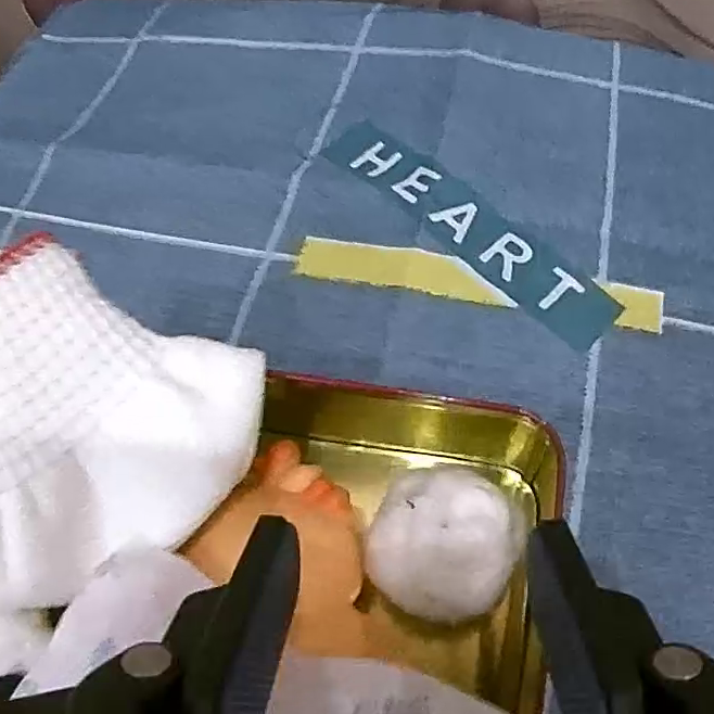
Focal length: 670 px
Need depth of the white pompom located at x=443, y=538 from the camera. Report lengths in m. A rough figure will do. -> The distance between the lens and the white pompom located at x=443, y=538 is 0.16 m.
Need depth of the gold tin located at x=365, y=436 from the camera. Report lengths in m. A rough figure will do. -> The distance between the lens and the gold tin located at x=365, y=436 is 0.18 m.
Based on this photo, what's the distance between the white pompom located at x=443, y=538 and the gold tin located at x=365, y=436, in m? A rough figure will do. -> Taking depth into account, the white pompom located at x=443, y=538 and the gold tin located at x=365, y=436 are 0.04 m apart.
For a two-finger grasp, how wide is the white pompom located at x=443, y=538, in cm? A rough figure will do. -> The white pompom located at x=443, y=538 is roughly 4 cm across.
